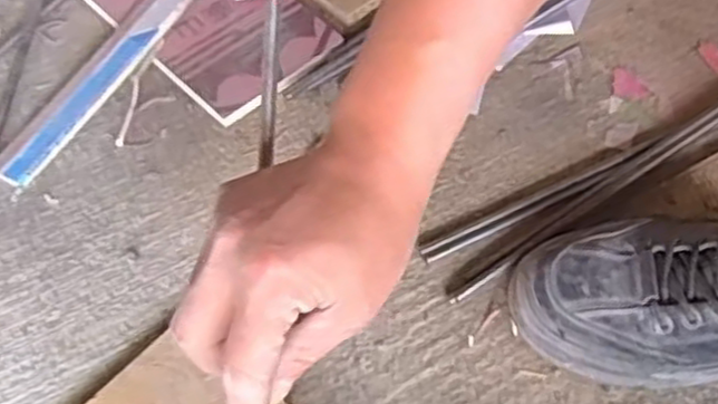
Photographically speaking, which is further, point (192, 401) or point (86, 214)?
point (86, 214)

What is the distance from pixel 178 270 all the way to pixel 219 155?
0.094m

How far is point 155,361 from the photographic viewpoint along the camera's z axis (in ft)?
1.565

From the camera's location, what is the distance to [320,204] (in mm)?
314

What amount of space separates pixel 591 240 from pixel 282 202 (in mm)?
222

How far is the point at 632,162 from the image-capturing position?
20.72 inches

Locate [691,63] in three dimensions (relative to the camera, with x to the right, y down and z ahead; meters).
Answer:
(0.258, -0.107, 0.580)

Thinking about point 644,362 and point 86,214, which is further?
point 86,214

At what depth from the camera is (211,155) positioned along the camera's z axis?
576 mm

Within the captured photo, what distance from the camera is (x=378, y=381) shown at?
46.9cm

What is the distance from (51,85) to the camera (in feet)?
2.067

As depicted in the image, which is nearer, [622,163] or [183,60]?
[622,163]

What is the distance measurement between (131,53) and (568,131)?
0.332 meters

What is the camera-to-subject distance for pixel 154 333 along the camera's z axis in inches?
19.86

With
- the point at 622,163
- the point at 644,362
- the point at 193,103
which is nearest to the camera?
the point at 644,362

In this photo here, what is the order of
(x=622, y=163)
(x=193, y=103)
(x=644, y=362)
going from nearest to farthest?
(x=644, y=362)
(x=622, y=163)
(x=193, y=103)

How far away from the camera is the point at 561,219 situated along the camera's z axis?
50.8cm

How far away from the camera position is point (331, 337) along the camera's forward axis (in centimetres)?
33.8

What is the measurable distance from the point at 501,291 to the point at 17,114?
15.04 inches

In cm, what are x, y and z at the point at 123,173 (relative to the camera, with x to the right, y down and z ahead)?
(-16.2, -1.9, 57.7)

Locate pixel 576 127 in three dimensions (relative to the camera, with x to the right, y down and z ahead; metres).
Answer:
(0.161, -0.054, 0.560)

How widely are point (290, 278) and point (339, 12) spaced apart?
1.252ft

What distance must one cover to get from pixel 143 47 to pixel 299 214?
1.176 ft
